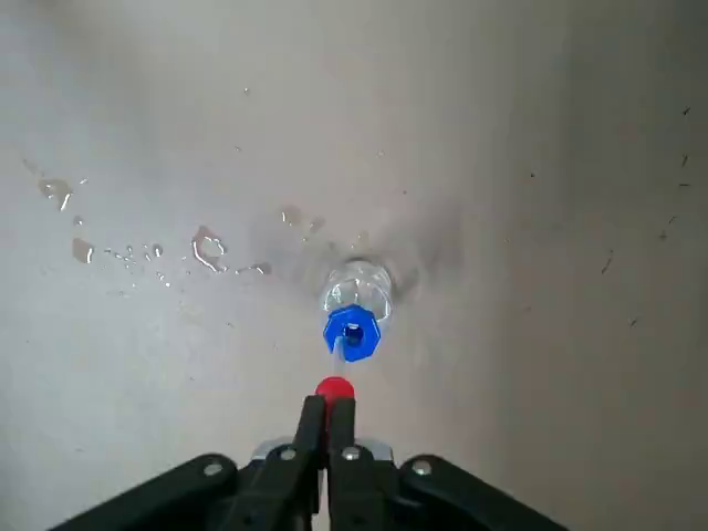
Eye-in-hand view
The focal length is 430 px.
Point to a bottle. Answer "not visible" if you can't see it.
(356, 298)

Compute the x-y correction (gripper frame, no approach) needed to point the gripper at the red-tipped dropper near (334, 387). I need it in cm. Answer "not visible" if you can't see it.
0.1 cm right, 0.8 cm up.

